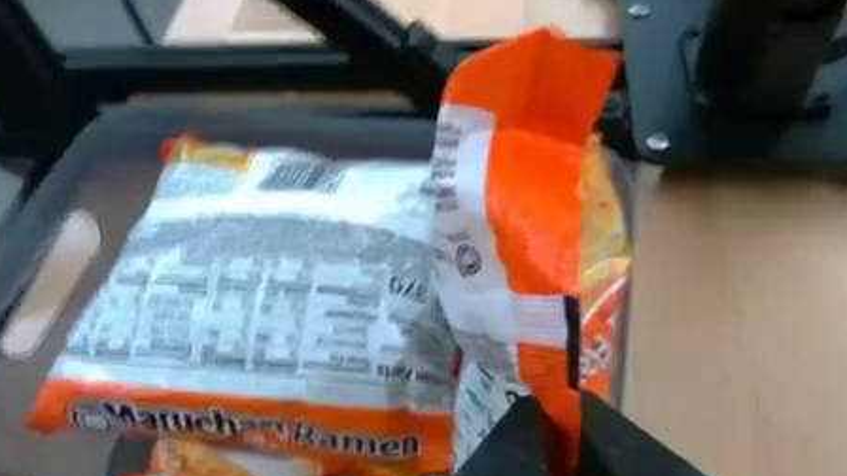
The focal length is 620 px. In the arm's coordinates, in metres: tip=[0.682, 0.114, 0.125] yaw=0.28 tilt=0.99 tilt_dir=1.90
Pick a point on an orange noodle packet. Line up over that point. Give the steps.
Orange noodle packet: at (518, 214)
Where the gripper would land: (546, 435)
Gap right in the image ≈ -0.004 m
Gap up in the image ≈ 0.023 m
Image right, in the arm's axes = (cos(yaw), sin(yaw)) = (cos(0.28), sin(0.28)) = (0.961, 0.276)
Image up, in the arm's axes = (-sin(yaw), cos(yaw)) = (-0.276, 0.961)
Move = gap right · image right + gap up · image up = -0.004 · (0.961, 0.276) + 0.023 · (-0.276, 0.961) = (-0.010, 0.021) m
New position = tip + move = (0.682, 0.114) + (-0.010, 0.021) = (0.672, 0.135) m
Distance to move = √((-0.010)² + 0.021²) = 0.023 m
Lined up to begin with (within 0.02 m)? 0.023 ≥ 0.02, so no
